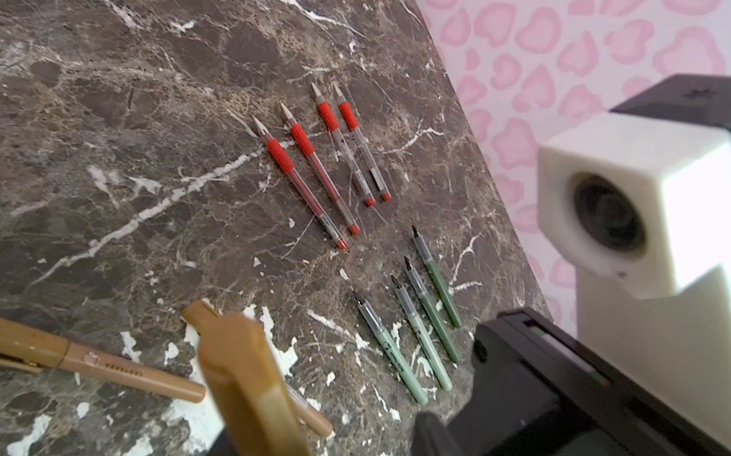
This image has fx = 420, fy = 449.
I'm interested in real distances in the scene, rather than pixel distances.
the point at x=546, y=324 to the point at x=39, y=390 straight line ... 23 centimetres.
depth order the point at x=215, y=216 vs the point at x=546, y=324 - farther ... The point at x=215, y=216.
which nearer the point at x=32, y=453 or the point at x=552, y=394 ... The point at x=552, y=394.
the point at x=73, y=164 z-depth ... 23 centimetres.
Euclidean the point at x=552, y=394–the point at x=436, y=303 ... 36 centimetres.
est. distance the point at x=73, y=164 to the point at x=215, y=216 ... 9 centimetres.
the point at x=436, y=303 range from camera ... 50 centimetres.
